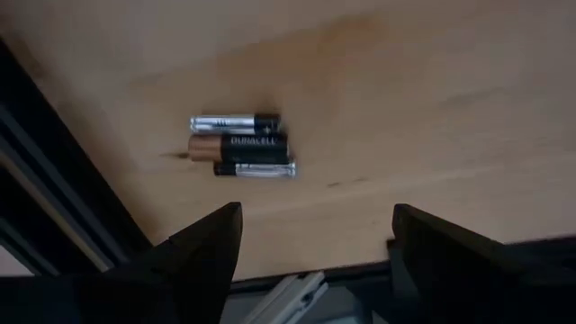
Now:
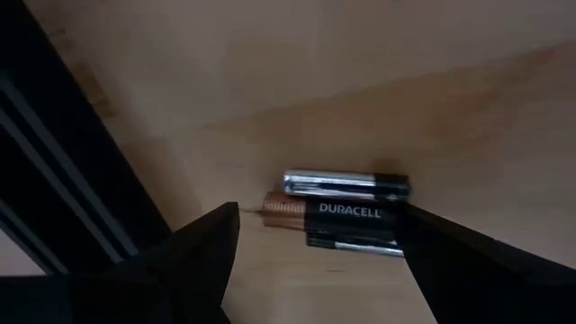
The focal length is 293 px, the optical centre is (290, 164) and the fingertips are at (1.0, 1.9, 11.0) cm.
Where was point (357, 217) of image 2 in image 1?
[259, 145]
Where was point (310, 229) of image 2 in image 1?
[228, 157]
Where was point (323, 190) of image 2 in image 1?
[221, 129]
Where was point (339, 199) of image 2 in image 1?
[238, 134]
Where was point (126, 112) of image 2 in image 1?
[54, 73]
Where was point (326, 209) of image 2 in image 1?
[236, 141]
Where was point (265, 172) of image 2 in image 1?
[178, 119]
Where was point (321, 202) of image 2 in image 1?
[232, 136]
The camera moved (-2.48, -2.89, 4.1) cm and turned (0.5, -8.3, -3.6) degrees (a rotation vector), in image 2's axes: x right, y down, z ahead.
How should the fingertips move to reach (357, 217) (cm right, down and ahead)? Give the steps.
Match in image 1: (259, 145)
Lens distortion: small
With the camera's turn undone = (259, 145) rotated by (-0.5, 8.3, 3.6) degrees = (303, 147)
Parallax in y = 147 - 217 = -70 px
Pixels from centre = 147 - 164 = -17 px
Depth = (focal length · move down - pixels from centre · move ahead) / parallax = (293 · (-2.89) - (-17) · 4.1) / (-70) = (-846.77 - (-69.7)) / (-70) = -777.07 / (-70) = 11.1 cm
Right of the camera = (x - centre x) · depth / focal length = (357 - 290) · 11.1 / 293 = 2.5 cm
Down from the camera = (y - centre y) · depth / focal length = (217 - 164) · 11.1 / 293 = 2.0 cm
Offset = (right, down, depth) - fingertips = (2.5, 2.0, 11.1) - (1.0, 1.9, 11.0) = (1.5, 0.1, 0.1) cm
If I closed now, would that point be between the fingertips? yes
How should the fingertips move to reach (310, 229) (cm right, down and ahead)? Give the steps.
Match in image 1: (228, 157)
Lens distortion: small
With the camera's turn undone = (228, 157) rotated by (-0.5, 8.3, 3.6) degrees = (272, 157)
Parallax in y = 157 - 229 = -72 px
Pixels from centre = 157 - 164 = -7 px
Depth = (focal length · move down - pixels from centre · move ahead) / parallax = (293 · (-2.89) - (-7) · 4.1) / (-72) = (-846.77 - (-28.7)) / (-72) = -818.07 / (-72) = 11.4 cm
Right of the camera = (x - centre x) · depth / focal length = (310 - 290) · 11.4 / 293 = 0.8 cm
Down from the camera = (y - centre y) · depth / focal length = (229 - 164) · 11.4 / 293 = 2.5 cm
Offset = (right, down, depth) - fingertips = (0.8, 2.5, 11.4) - (1.0, 1.9, 11.0) = (-0.2, 0.6, 0.4) cm
If I closed now, would that point be between the fingertips? yes
